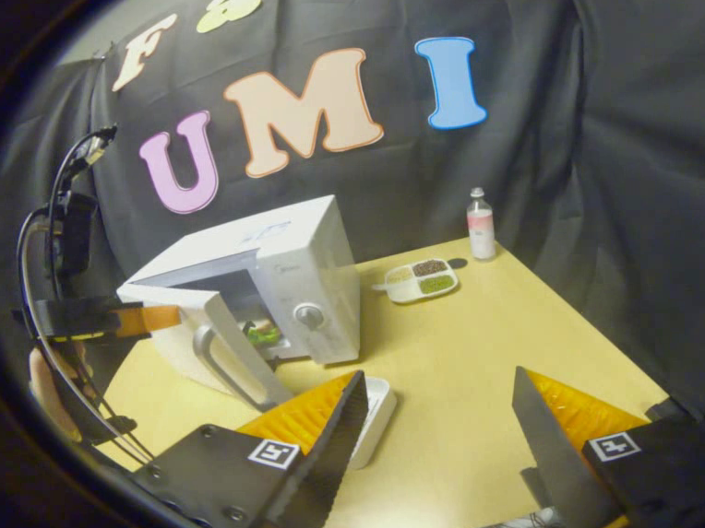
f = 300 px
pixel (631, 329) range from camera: 61.9 centimeters.
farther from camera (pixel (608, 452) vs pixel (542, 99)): Pixel (542, 99).
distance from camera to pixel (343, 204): 77.6 centimeters.
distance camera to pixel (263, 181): 74.2 centimeters.
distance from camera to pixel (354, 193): 76.1 centimeters.
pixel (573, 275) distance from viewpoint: 80.5 centimeters.
